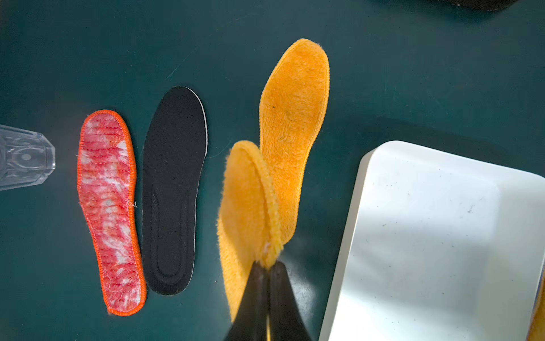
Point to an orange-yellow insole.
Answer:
(247, 201)

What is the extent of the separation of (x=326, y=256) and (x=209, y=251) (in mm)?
144

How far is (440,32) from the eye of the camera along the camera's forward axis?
0.228 metres

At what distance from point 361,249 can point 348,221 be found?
0.039 metres

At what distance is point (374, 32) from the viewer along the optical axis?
231mm

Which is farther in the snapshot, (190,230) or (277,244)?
(190,230)

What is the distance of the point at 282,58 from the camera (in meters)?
0.235

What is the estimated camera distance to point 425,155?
21.9cm

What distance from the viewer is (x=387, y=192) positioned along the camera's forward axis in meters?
0.228

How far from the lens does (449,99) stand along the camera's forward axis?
8.92 inches

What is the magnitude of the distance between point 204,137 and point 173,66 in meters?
0.095

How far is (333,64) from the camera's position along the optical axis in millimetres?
233

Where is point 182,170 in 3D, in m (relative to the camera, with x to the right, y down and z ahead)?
(-0.108, 0.005, 0.237)

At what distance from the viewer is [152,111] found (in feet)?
0.802

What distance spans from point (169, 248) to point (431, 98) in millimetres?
361

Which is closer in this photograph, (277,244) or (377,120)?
(277,244)

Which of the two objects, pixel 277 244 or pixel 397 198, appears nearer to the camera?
pixel 277 244

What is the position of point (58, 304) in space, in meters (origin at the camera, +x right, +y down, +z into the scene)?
(-0.280, 0.171, 0.251)
